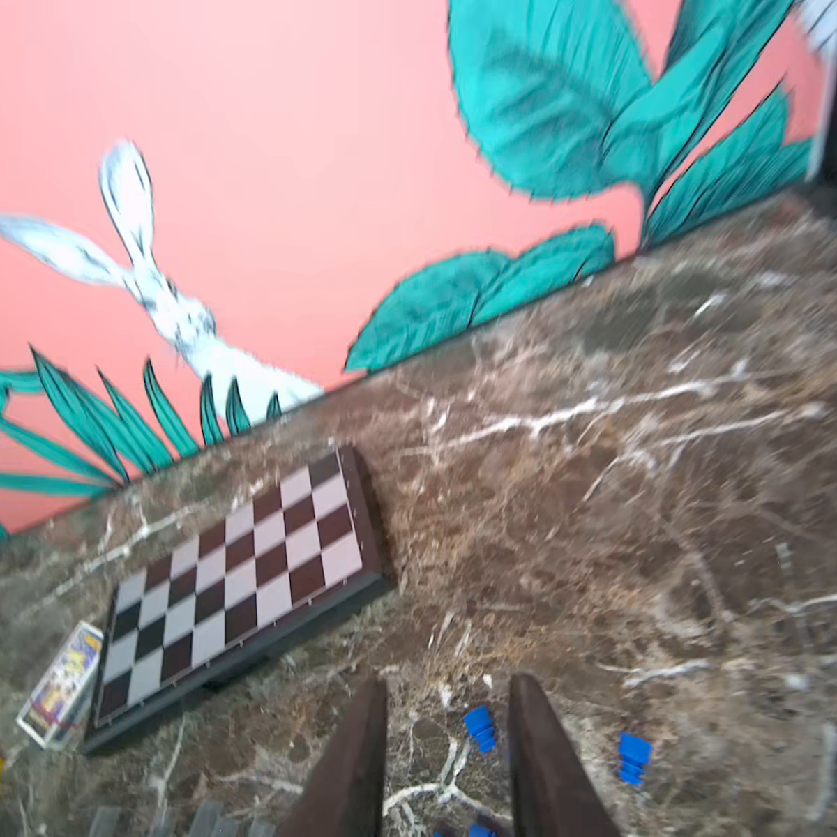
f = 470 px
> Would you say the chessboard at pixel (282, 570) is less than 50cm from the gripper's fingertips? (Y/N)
Y
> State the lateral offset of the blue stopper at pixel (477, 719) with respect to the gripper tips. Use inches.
I'd say 0.8in right.
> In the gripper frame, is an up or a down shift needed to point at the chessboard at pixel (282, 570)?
It's down in the gripper's frame.
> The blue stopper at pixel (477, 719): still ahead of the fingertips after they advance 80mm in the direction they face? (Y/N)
Y
